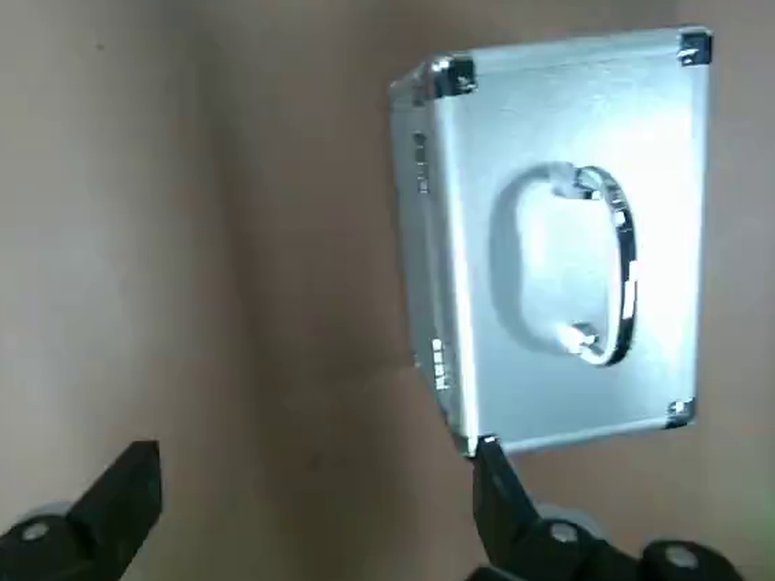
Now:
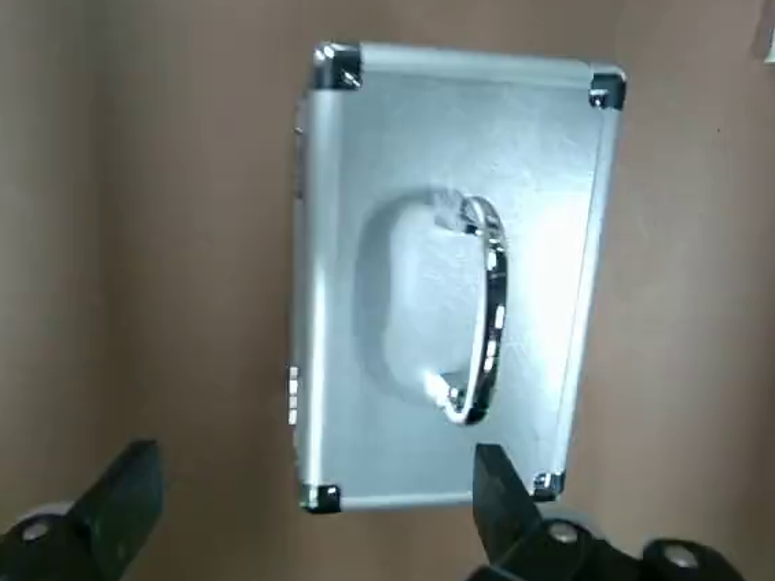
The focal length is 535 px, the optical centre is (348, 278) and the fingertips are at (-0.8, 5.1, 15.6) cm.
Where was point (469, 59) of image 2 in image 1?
[565, 47]
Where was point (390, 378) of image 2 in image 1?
[529, 335]
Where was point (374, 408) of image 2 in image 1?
[518, 363]
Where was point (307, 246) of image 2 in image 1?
[443, 232]
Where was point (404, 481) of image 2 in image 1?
[551, 423]
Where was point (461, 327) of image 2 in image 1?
[587, 281]
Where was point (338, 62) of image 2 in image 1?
[453, 71]
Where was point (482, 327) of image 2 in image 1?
[618, 278]
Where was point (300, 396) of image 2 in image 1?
[447, 363]
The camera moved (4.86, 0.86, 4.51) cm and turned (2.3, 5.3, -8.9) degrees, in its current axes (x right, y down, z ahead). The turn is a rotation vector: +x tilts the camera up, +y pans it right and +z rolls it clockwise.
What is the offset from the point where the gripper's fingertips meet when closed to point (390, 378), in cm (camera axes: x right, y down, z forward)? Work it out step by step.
In image 1: (529, 335)
Lens distortion: small
With the camera's turn undone = (529, 335) rotated by (-2.3, -5.3, 8.9) degrees = (464, 378)
Disparity in x = 464 - 390 = 74 px
Pixels from centre = 464 - 348 = 116 px
Depth = (focal length * move right - pixels from centre * move ahead) / disparity = (535 * 4.86 - 116 * 4.51) / 74 = (2600.1 - 523.16) / 74 = 2076.94 / 74 = 28.1 cm
Right of the camera = (x - centre x) * depth / focal length = (390 - 348) * 28.1 / 535 = 2.2 cm
Down from the camera = (y - centre y) * depth / focal length = (378 - 278) * 28.1 / 535 = 5.3 cm
From the fingertips = (right, down, depth) - fingertips = (2.2, 5.3, 28.1) - (-0.8, 5.1, 15.6) = (3.0, 0.2, 12.5) cm
Between the fingers? no
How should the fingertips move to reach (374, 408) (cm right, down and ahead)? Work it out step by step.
In image 1: (518, 363)
Lens distortion: small
With the camera's turn undone = (518, 363) rotated by (-2.3, -5.3, 8.9) degrees = (450, 404)
Disparity in x = 450 - 374 = 76 px
Pixels from centre = 450 - 348 = 102 px
Depth = (focal length * move right - pixels from centre * move ahead) / disparity = (535 * 4.86 - 102 * 4.51) / 76 = (2600.1 - 460.02) / 76 = 2140.08 / 76 = 28.2 cm
Right of the camera = (x - centre x) * depth / focal length = (374 - 348) * 28.2 / 535 = 1.4 cm
Down from the camera = (y - centre y) * depth / focal length = (408 - 278) * 28.2 / 535 = 6.9 cm
From the fingertips = (right, down, depth) - fingertips = (1.4, 6.9, 28.2) - (-0.8, 5.1, 15.6) = (2.2, 1.8, 12.6) cm
Between the fingers? no
